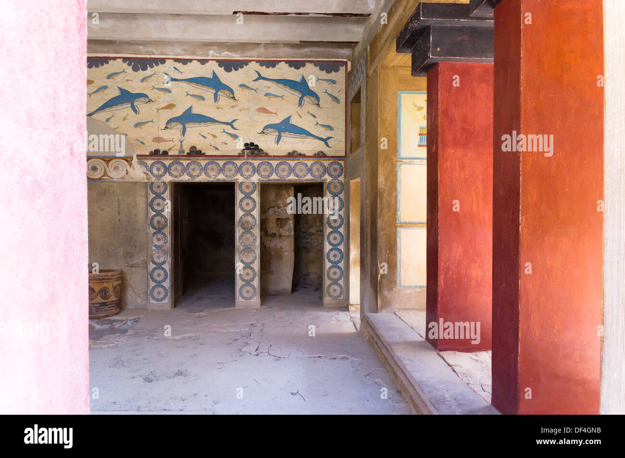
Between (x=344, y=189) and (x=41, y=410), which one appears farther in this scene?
(x=344, y=189)

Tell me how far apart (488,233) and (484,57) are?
1.41 m

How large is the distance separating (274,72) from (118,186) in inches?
128

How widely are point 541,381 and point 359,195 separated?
16.3ft

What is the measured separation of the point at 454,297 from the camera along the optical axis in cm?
332

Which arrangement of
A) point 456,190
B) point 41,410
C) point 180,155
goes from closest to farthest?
point 41,410
point 456,190
point 180,155

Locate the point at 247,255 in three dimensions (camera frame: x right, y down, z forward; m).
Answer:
(-1.12, 0.45, 6.83)

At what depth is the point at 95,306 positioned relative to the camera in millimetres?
6152

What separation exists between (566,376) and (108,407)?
3.24m

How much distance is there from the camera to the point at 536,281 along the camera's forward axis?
2006 millimetres

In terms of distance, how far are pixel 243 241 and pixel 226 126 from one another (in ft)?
6.48

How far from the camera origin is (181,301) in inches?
283

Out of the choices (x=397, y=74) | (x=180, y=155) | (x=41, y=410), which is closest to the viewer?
(x=41, y=410)

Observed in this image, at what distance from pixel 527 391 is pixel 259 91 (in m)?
6.04

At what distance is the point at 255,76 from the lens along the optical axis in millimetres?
6770

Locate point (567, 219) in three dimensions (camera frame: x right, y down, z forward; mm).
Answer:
(1288, -49, 2012)

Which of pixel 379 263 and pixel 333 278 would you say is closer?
pixel 379 263

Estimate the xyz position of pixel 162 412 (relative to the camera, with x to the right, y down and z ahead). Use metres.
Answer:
(-1.17, 1.43, 3.10)

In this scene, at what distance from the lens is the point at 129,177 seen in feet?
21.8

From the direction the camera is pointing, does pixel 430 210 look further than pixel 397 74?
No

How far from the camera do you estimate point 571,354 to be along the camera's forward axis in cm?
203

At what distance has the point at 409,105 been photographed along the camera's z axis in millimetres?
4809

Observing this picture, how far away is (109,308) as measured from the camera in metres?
6.26
